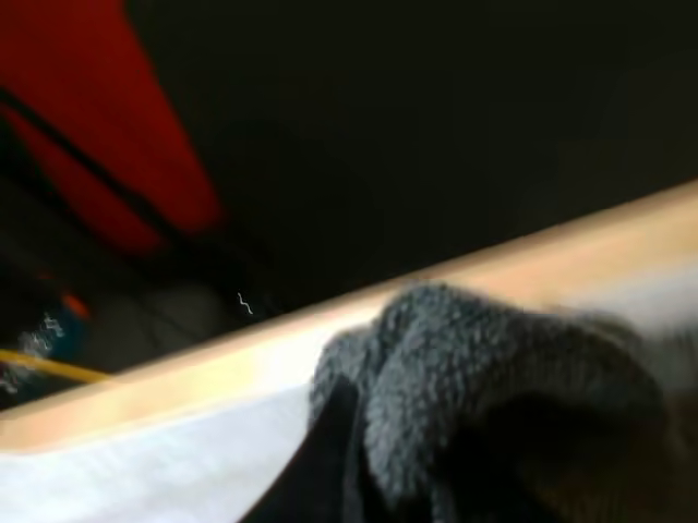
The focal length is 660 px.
* **depth at pixel (217, 262) (millimeters):** 1192
* **pixel (562, 135) compared to pixel (146, 207), nearer:** pixel (562, 135)
* **pixel (2, 233) distance from viewpoint (millimeters):** 1191
* **nearer the camera, pixel (71, 177) or pixel (73, 493):** pixel (73, 493)
* **pixel (157, 350) distance from lens (millimeters):** 1156
